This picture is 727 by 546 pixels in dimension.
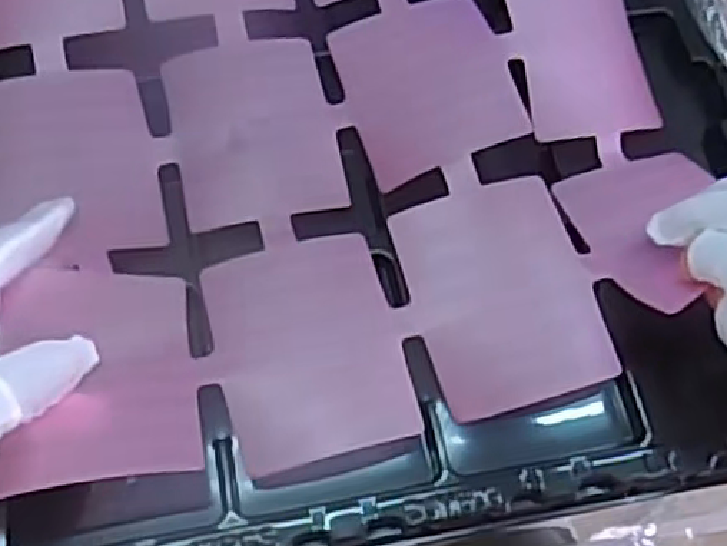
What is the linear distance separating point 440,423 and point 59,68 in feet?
0.75

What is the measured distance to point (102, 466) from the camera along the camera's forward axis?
0.34 meters

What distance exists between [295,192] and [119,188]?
0.07 metres

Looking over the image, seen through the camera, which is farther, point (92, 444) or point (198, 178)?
point (198, 178)

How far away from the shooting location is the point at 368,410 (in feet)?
1.21

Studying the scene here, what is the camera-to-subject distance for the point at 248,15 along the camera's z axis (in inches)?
16.93

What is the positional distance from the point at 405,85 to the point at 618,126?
10.0 centimetres

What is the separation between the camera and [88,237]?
37.8 centimetres

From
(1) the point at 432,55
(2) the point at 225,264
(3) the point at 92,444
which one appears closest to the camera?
(3) the point at 92,444

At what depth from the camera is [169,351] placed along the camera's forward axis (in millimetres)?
369

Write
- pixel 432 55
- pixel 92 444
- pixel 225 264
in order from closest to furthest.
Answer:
1. pixel 92 444
2. pixel 225 264
3. pixel 432 55

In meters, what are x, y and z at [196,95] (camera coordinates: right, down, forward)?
(-0.076, -0.081, 0.419)

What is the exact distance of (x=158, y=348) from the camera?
36.8 cm

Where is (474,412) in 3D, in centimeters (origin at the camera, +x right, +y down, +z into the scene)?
(4.4, 5.6, 38.0)

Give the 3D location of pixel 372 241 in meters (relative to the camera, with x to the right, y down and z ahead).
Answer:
(0.004, -0.014, 0.394)

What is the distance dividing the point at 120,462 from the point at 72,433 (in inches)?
0.82

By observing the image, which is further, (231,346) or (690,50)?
(690,50)

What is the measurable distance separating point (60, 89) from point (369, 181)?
0.14m

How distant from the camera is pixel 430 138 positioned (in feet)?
1.33

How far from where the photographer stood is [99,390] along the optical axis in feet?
1.15

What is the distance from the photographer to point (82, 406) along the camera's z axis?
1.131ft

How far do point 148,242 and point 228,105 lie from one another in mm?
77
